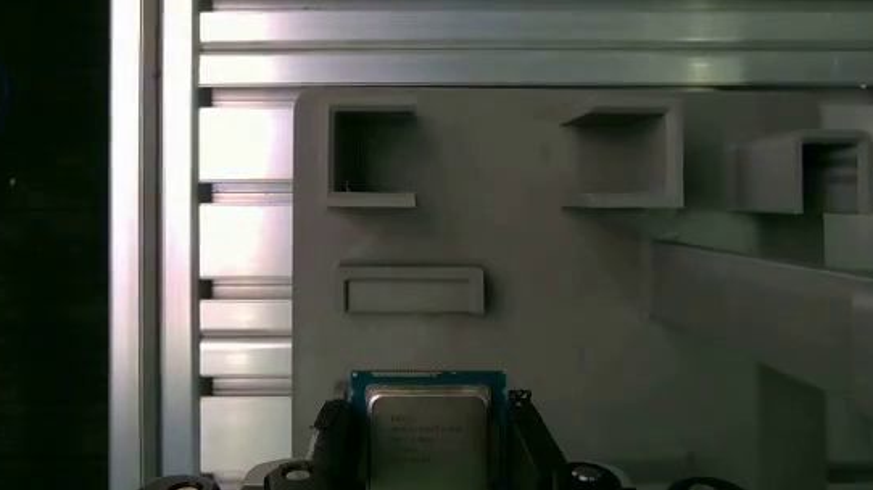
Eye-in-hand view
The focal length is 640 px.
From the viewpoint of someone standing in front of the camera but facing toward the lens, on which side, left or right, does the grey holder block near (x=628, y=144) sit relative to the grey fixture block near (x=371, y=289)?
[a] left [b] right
a

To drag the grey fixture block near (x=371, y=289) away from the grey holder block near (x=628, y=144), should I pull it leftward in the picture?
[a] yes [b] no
a

